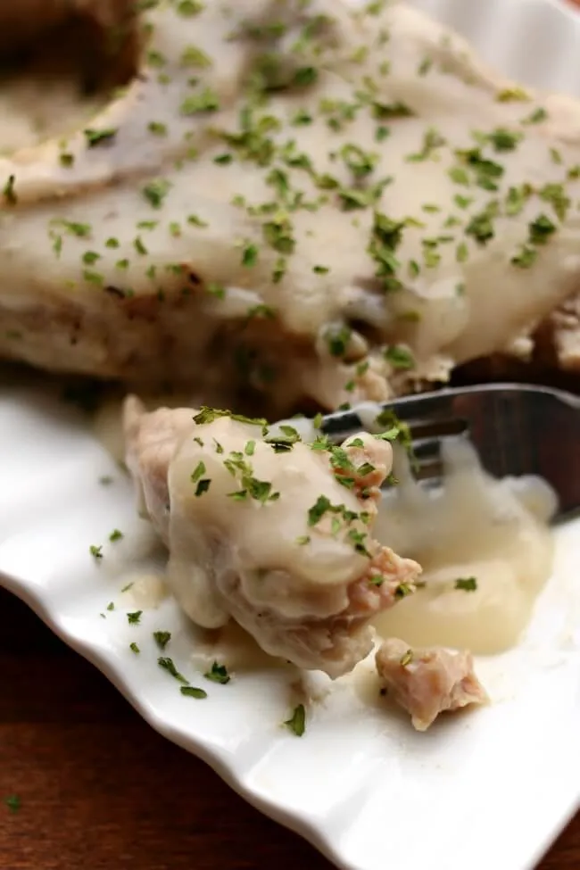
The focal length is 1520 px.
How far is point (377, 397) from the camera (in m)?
0.200
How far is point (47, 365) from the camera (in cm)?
20.6
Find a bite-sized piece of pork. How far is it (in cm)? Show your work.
Pixel: (269, 530)
Edges: (125, 410), (371, 616)
Span in pixels = √((371 − 125)² + (616 − 410)²) = 321 px
Physical span ≈ 3.6 cm
Distance = focal length × physical span ÷ span in pixels = 1520 × 3.6 ÷ 321 = 17.0 cm
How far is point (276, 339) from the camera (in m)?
0.202
